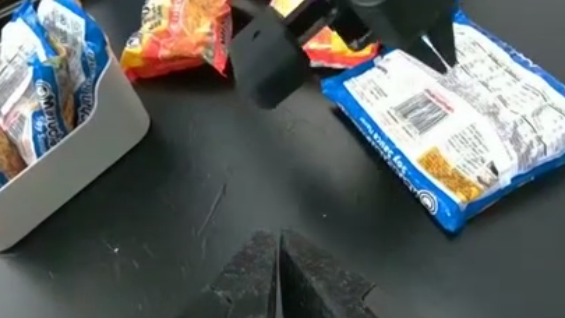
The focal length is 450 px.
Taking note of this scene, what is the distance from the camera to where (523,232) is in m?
0.270

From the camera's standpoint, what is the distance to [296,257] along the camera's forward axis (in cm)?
8.7

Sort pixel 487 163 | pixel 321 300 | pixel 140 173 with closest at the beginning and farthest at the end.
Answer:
1. pixel 321 300
2. pixel 487 163
3. pixel 140 173

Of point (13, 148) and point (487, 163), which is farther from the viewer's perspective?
point (13, 148)

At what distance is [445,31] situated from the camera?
0.268 meters

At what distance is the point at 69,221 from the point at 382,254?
0.245 metres

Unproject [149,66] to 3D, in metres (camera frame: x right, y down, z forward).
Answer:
(-0.122, -0.085, 0.408)

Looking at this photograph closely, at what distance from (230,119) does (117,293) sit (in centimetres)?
16.0

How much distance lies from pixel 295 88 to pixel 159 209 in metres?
0.154

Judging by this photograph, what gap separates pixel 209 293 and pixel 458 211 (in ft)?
0.742

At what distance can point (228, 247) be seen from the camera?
0.307 meters

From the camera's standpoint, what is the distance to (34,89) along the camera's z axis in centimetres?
31.9

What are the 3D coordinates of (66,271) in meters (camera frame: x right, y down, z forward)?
(-0.164, 0.085, 0.326)

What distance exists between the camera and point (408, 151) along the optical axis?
11.41 inches

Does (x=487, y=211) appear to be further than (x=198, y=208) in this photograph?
No

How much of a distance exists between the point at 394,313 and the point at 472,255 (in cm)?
22.4

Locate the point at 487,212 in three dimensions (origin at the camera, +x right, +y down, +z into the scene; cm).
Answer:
(12.1, 3.2, 28.0)

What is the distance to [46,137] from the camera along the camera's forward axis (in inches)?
12.61

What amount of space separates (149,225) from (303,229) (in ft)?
0.384

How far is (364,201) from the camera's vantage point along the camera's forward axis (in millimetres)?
303

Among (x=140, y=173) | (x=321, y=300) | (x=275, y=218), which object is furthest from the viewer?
(x=140, y=173)

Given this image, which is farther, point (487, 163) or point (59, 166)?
point (59, 166)

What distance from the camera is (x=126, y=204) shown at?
0.348 m
